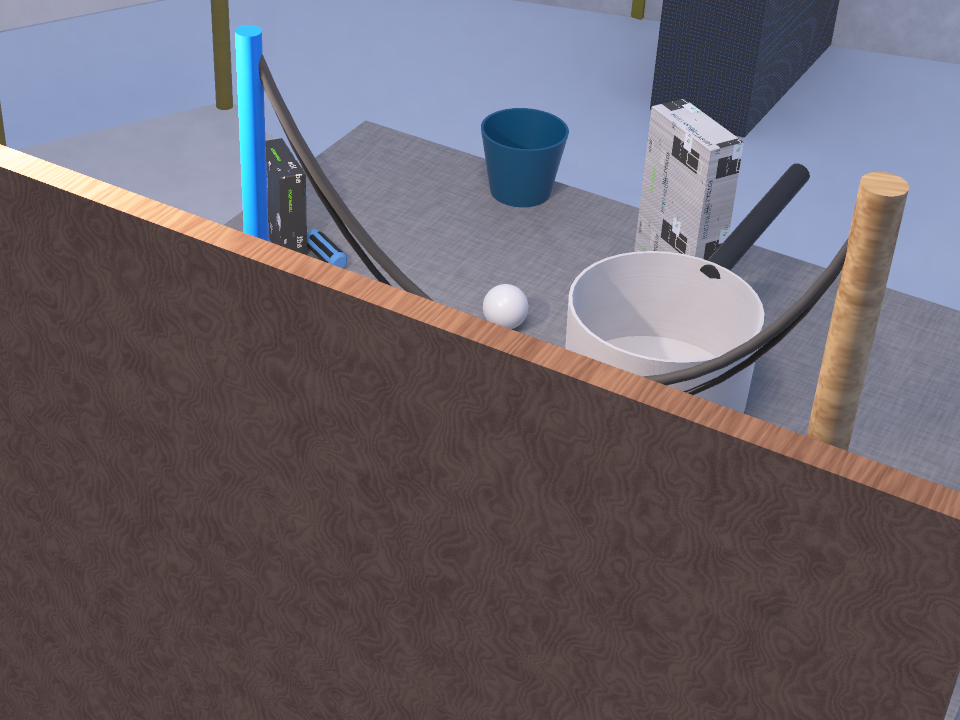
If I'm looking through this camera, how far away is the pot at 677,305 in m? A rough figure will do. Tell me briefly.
Roughly 1.5 meters from the viewpoint.

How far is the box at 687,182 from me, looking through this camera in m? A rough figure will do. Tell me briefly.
About 1.6 meters.

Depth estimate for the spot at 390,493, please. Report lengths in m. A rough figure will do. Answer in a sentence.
It's roughly 1.0 meters from the lens.

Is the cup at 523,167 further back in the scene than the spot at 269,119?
Nope.

